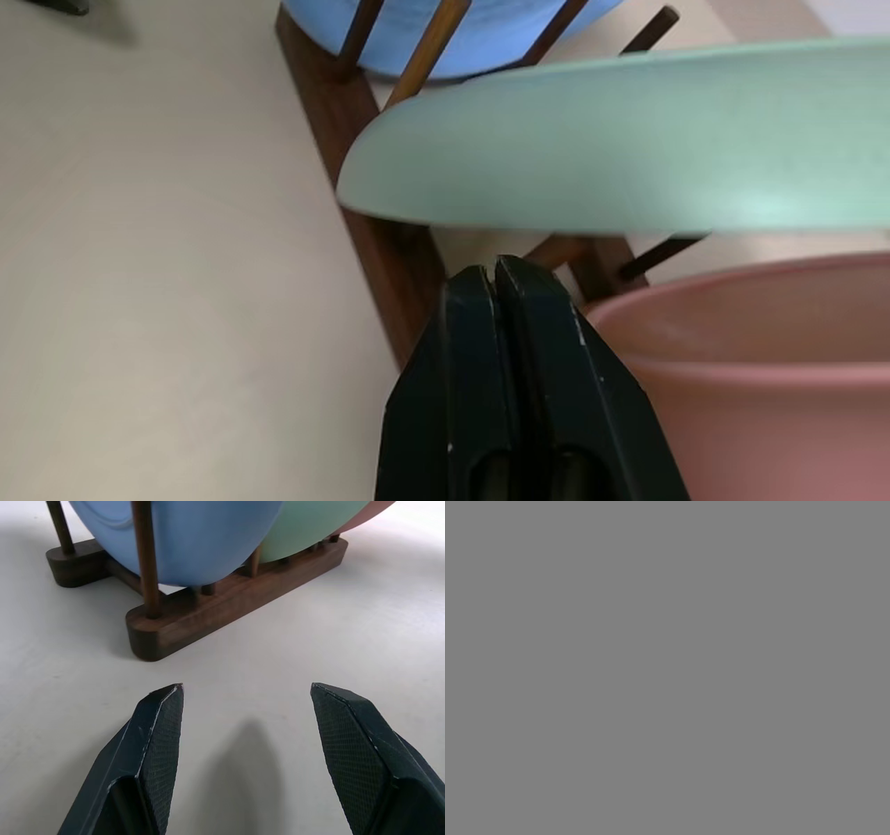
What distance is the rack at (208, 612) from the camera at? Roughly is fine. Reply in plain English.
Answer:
153 mm, roughly.
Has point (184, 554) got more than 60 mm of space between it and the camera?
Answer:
Yep.
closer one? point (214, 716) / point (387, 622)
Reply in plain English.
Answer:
It's point (214, 716).
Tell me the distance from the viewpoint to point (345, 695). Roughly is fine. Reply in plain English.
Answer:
I'd say 83 mm.
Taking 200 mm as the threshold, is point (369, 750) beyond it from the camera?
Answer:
Nope.
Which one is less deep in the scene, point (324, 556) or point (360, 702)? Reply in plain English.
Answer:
Point (360, 702), it seems.
